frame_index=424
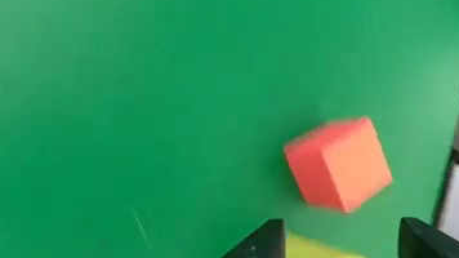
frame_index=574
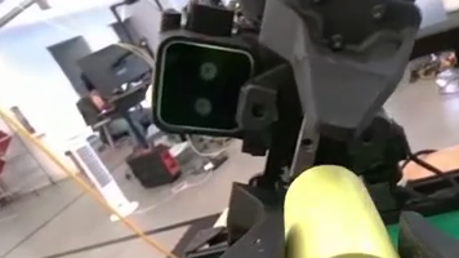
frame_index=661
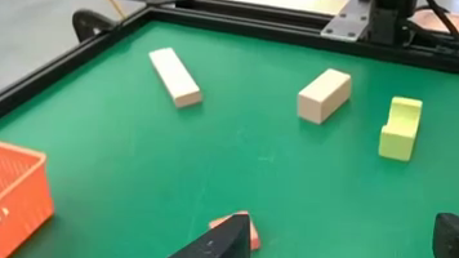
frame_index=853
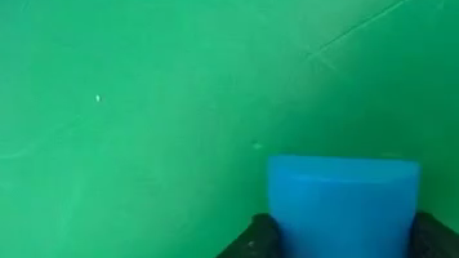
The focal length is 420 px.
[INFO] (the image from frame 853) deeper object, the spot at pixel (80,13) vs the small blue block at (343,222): The spot at pixel (80,13)
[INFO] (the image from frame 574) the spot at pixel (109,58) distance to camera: 460.4 cm
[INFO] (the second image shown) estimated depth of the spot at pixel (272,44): 16.7 cm
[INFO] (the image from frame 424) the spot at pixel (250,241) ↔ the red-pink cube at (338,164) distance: 9.1 cm
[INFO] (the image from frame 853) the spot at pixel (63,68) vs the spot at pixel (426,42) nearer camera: The spot at pixel (426,42)
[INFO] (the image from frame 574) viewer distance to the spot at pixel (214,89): 21.7 cm
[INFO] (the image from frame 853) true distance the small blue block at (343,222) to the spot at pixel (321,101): 2.9 cm
